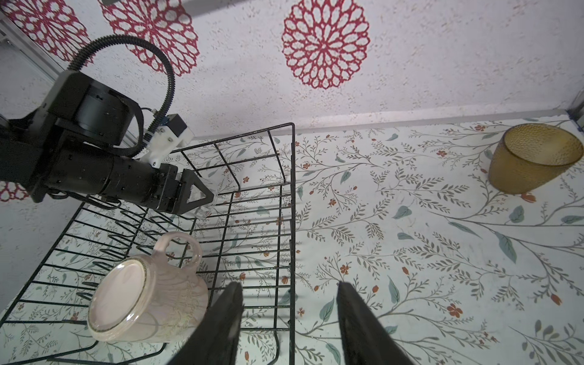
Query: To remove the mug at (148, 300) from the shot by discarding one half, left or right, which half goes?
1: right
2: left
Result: 2
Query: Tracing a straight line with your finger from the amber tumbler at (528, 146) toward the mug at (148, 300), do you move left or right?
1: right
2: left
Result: 2
